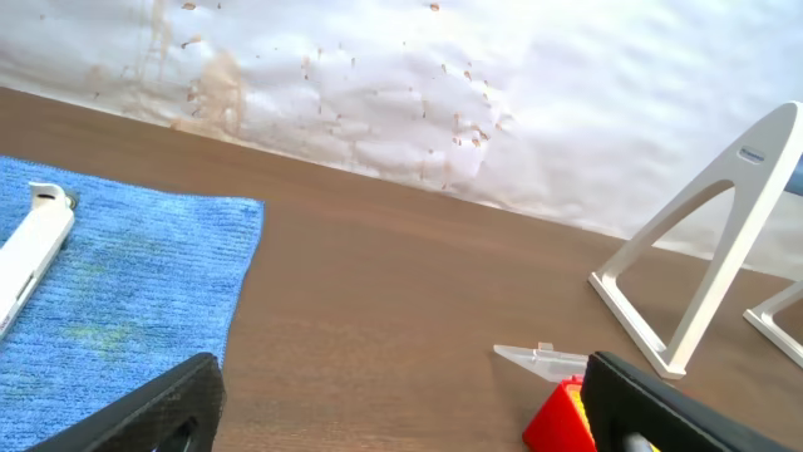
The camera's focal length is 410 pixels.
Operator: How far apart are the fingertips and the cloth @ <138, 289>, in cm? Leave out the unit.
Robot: 28.6
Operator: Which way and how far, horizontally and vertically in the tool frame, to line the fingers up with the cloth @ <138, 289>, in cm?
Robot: 20.6 to the left, 10.4 down
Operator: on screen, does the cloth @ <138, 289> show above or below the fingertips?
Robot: above
